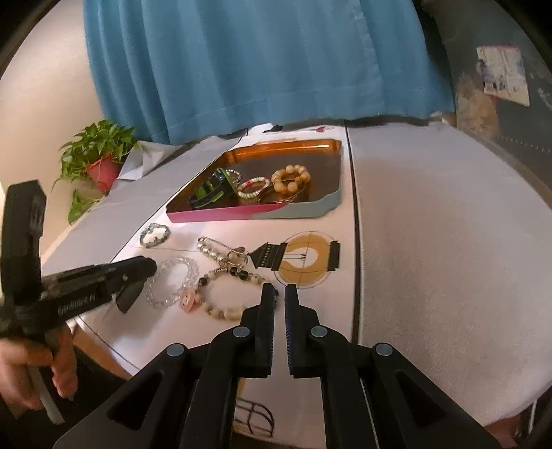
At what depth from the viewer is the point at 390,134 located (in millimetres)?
404

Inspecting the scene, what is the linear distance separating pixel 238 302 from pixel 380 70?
1.933 feet

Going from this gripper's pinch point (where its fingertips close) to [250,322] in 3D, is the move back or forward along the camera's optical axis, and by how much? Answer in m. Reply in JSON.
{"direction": "back", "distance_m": 0.042}

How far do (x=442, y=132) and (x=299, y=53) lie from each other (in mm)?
423

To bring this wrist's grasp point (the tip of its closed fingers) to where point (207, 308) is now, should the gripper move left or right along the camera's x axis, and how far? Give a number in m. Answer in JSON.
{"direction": "left", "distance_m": 0.056}

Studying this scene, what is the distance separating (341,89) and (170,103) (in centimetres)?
57.2

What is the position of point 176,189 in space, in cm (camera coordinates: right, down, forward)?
(-20.9, -9.2, 39.9)

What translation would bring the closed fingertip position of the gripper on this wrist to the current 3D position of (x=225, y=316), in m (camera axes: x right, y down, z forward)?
(-0.039, 0.024, 0.015)

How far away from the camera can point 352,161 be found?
1.022 feet

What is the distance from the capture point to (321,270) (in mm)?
160

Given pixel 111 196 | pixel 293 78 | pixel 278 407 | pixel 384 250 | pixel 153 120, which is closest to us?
pixel 278 407

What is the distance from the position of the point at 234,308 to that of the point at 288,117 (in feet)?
1.788

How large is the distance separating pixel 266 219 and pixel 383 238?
122 millimetres

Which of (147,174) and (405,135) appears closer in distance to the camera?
(405,135)

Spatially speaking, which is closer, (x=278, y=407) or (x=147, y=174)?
(x=278, y=407)

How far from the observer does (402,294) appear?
124 millimetres

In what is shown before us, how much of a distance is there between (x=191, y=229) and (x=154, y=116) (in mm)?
680

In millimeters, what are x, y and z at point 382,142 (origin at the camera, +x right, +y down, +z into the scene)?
(214, -184, 364)

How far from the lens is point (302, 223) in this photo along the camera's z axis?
0.210 metres

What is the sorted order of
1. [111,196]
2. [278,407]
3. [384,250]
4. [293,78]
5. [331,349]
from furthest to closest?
1. [111,196]
2. [293,78]
3. [384,250]
4. [278,407]
5. [331,349]

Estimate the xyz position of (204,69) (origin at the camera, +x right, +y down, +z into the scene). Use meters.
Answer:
(-0.230, -0.523, 0.497)

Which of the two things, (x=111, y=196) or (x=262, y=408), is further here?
(x=111, y=196)

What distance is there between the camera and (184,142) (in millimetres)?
699

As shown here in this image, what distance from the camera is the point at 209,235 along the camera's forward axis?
0.232 metres

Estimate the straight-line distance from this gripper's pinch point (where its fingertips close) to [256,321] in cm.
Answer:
4.3

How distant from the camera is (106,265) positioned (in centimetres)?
15.5

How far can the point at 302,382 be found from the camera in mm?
97
